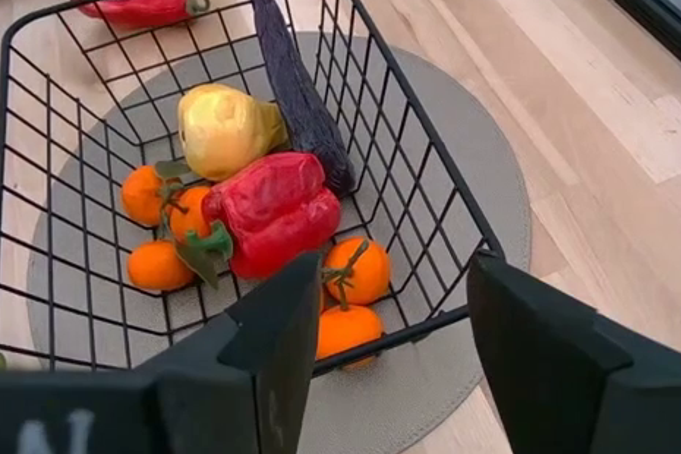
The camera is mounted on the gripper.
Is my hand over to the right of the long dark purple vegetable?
Yes.
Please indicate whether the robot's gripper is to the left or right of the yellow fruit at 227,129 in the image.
Right.
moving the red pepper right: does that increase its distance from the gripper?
No.
